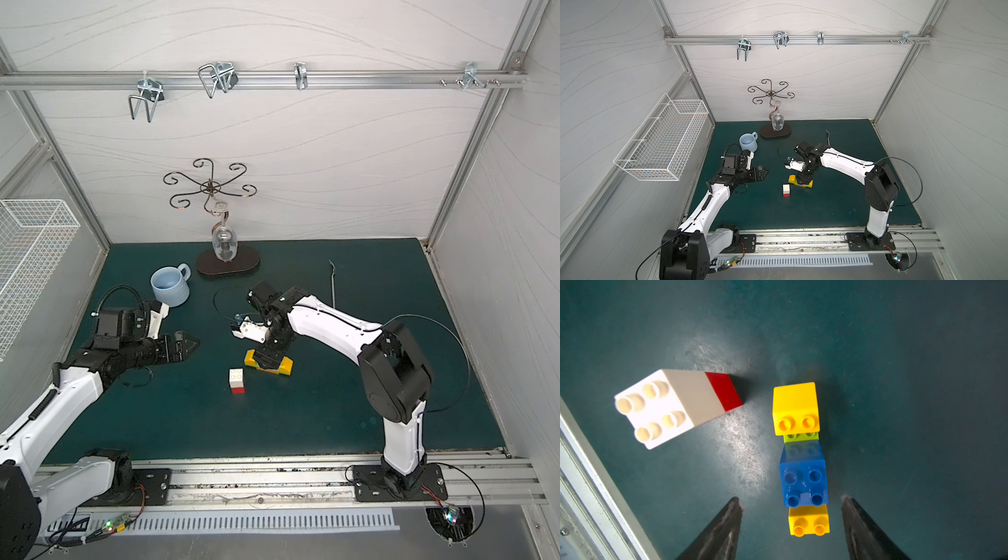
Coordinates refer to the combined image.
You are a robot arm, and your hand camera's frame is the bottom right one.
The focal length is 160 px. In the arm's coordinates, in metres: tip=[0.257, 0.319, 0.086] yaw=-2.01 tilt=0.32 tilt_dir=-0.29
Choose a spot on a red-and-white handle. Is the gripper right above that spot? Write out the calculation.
Red-and-white handle: pixel (681, 400)
Going straight down, the gripper lands at: (793, 499)
Error right in the picture ≈ -0.059 m
Error up in the picture ≈ 0.061 m
Picture right, in the arm's axes = (cos(yaw), sin(yaw)) = (cos(-2.01), sin(-2.01)) = (-0.425, -0.905)
Picture up, in the arm's axes = (-sin(yaw), cos(yaw)) = (0.905, -0.425)
Move = error right × picture right + error up × picture up = -0.059 × (-0.425, -0.905) + 0.061 × (0.905, -0.425) = (0.080, 0.027) m
New position = tip + move = (0.257, 0.319) + (0.080, 0.027) = (0.337, 0.346) m
Length of the move = √(0.080² + 0.027²) = 0.084 m
Lined up (within 0.02 m)? 0.084 ≥ 0.02, so no
